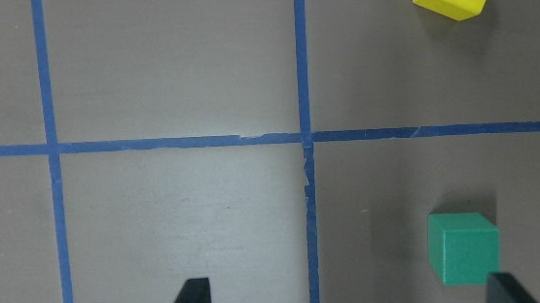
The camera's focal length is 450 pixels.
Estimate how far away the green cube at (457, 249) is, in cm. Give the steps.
True span ≈ 6.4 cm
Opposite edges: (428, 249), (499, 249)
Span in pixels = 499 − 428 = 71 px
Distance from the camera = focal length × true span / span in pixels = 450 × 6.4 / 71 = 40.6 cm
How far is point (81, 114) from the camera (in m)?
0.422
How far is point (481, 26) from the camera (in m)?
0.417
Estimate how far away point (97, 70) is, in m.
0.417
